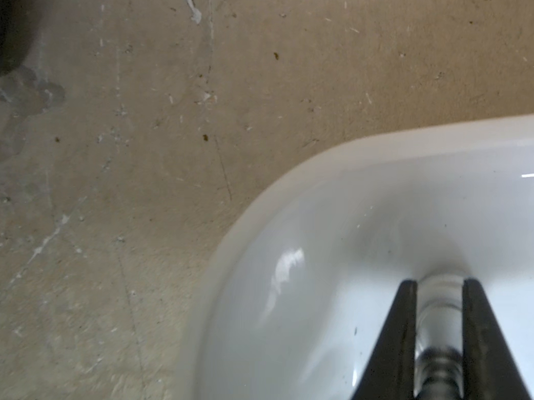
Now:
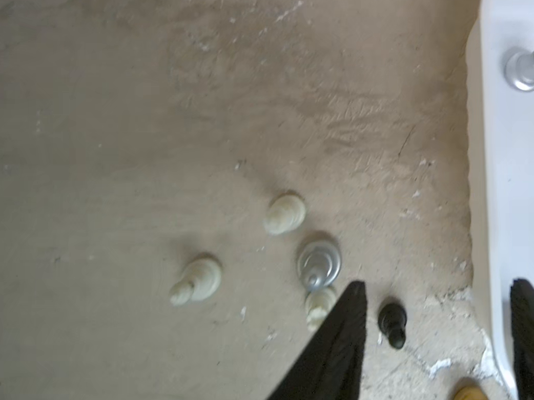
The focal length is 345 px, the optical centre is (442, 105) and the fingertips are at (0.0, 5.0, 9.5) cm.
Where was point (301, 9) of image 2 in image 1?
[67, 230]
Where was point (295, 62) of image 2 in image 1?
[61, 325]
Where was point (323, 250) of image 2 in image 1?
out of view
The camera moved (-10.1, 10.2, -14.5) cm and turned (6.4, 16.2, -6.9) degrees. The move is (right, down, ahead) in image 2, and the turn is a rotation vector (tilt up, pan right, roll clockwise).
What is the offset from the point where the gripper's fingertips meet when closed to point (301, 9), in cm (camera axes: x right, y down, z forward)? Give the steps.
Match in image 1: (67, 230)
Lens distortion: small
With the camera's turn undone = (67, 230) rotated by (-6.4, -16.2, 6.9) degrees = (-321, 276)
Shift in x = -321 - 301 = -622 px
Pixels from centre = -321 - 442 = -763 px
Depth = (focal length * move right - pixels from centre * move ahead) / shift = (345 * (-10.1) - (-763) * (-14.5)) / (-622) = (-3484.5 - 11063.5) / (-622) = -14548 / (-622) = 23.4 cm
Right of the camera: about -9.6 cm
Down from the camera: about -6.1 cm
From the fingertips = (right, down, depth) - fingertips = (-9.6, -6.1, 23.4) - (0.0, 5.0, 9.5) = (-9.6, -11.1, 13.9) cm
Between the fingers? no
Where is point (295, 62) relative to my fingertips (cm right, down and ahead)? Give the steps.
Match in image 1: (61, 325)
Lens distortion: small
With the camera's turn undone = (61, 325) rotated by (-6.4, -16.2, 6.9) degrees = (-401, 450)
Shift in x = -401 - 295 = -696 px
Pixels from centre = -401 - 442 = -843 px
Depth = (focal length * move right - pixels from centre * move ahead) / shift = (345 * (-10.1) - (-843) * (-14.5)) / (-696) = (-3484.5 - 12223.5) / (-696) = -15708 / (-696) = 22.6 cm
Right of the camera: about -9.6 cm
Down from the camera: about -2.6 cm
From the fingertips = (right, down, depth) - fingertips = (-9.6, -2.6, 22.6) - (0.0, 5.0, 9.5) = (-9.6, -7.6, 13.1) cm
Between the fingers? no
